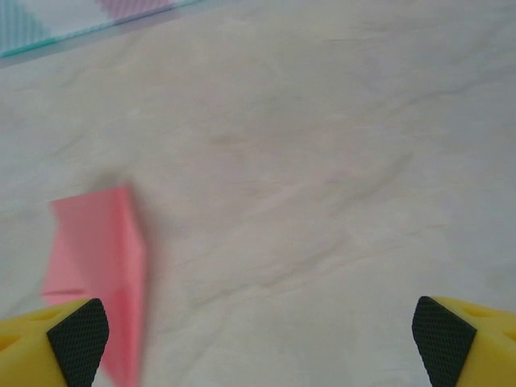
Should the hand be moved left or right to match up with the paper plane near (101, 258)? Reply in plain English.
I'd say left.
Compute the distance along the gripper's forward axis from the finger tips to the paper plane. Reply in plain English.
17.8 centimeters in the pointing direction.
